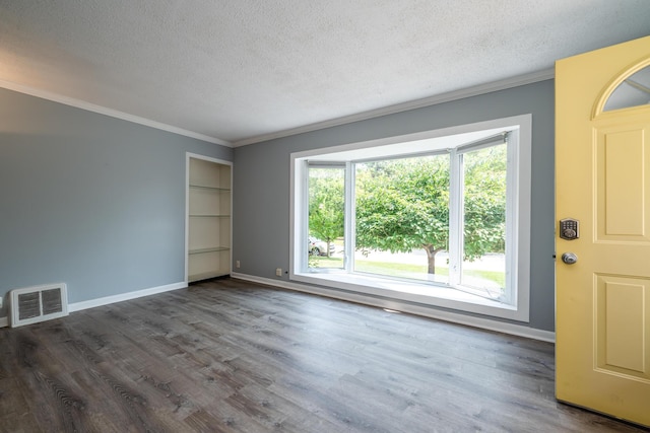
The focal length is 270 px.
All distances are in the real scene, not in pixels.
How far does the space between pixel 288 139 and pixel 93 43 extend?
2.61 meters

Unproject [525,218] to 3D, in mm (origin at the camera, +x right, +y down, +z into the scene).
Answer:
(1921, 19, 2604)

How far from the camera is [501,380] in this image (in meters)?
1.93

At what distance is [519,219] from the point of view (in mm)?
2643

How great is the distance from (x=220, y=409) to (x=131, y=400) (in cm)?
59

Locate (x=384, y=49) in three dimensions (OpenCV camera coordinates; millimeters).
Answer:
(479, -1352, 2193)

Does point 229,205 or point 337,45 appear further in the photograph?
point 229,205

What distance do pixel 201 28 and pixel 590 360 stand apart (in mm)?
3348

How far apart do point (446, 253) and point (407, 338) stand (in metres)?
1.44

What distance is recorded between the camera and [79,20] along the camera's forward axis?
6.19 ft

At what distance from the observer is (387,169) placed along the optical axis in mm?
4066

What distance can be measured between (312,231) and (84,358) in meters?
3.05

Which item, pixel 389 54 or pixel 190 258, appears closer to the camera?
pixel 389 54

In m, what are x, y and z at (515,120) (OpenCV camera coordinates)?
(1.86, -0.94, 2.65)

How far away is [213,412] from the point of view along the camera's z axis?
1600mm

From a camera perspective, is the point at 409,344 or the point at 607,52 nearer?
the point at 607,52

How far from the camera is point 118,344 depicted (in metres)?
2.44

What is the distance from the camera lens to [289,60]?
2377 mm

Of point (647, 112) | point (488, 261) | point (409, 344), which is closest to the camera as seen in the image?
point (647, 112)

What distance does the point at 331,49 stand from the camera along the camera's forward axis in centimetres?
221

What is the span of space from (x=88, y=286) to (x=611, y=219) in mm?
5039

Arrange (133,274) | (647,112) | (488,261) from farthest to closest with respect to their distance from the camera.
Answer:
(133,274) → (488,261) → (647,112)

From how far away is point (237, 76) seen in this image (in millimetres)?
2660
